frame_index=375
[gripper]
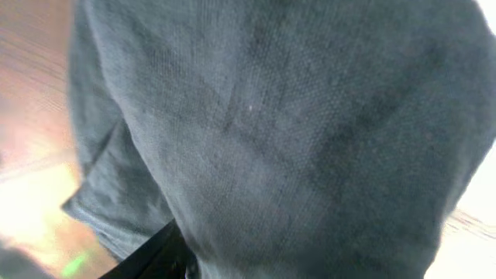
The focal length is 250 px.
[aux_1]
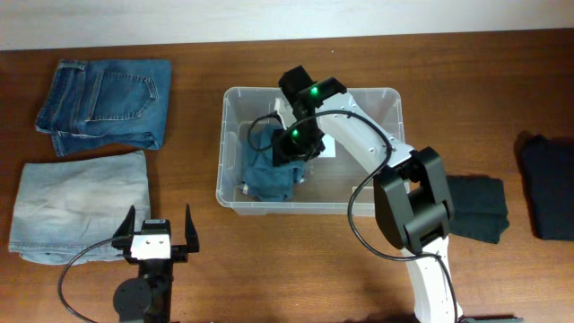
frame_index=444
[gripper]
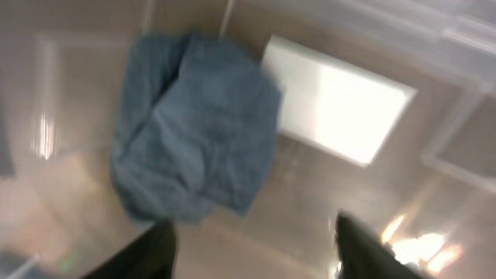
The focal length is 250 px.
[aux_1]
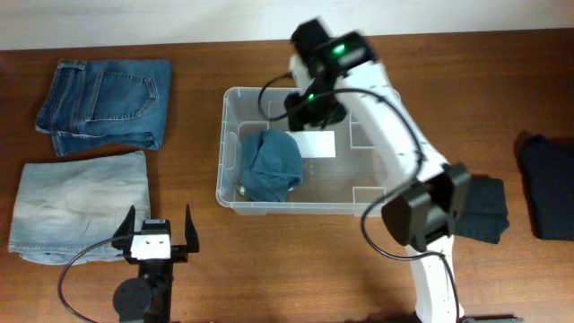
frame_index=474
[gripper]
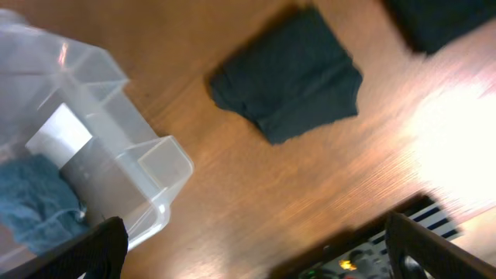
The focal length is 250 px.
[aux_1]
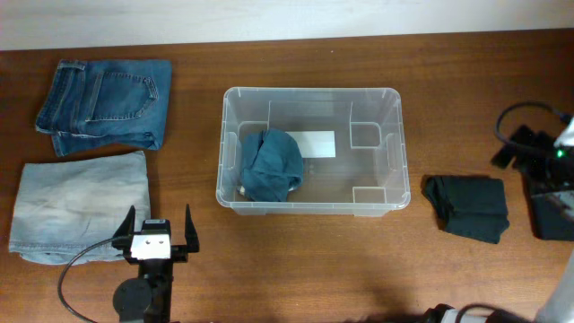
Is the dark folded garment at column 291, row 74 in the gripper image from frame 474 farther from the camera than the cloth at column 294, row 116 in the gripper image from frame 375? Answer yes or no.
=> Yes.
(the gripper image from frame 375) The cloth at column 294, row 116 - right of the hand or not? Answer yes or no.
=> Yes.
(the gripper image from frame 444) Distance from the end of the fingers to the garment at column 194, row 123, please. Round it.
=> 13 cm.
